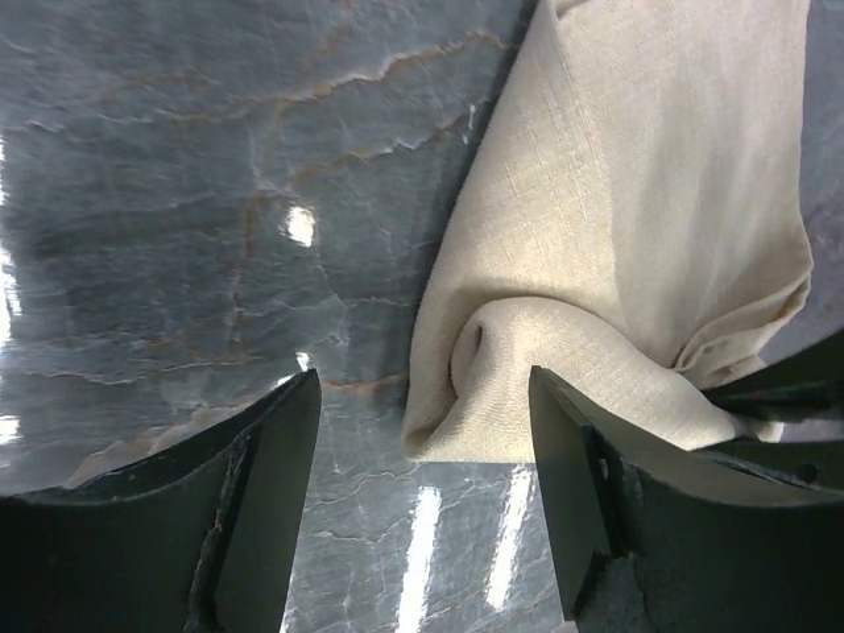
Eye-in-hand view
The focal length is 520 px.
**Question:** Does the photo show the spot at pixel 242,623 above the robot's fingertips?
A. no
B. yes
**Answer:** A

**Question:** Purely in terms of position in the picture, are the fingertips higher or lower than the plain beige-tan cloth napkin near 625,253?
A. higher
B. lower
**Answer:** B

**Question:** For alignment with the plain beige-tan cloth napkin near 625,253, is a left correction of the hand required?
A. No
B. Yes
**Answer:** A

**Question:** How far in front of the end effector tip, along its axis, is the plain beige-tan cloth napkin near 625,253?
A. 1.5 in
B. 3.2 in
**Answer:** B

